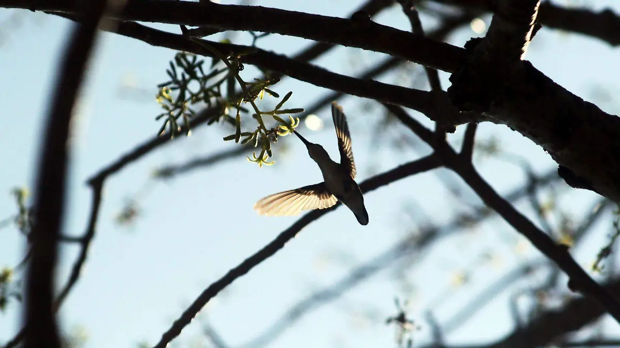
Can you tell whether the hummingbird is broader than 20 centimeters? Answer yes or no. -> No
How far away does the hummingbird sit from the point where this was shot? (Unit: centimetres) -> 71.8 centimeters
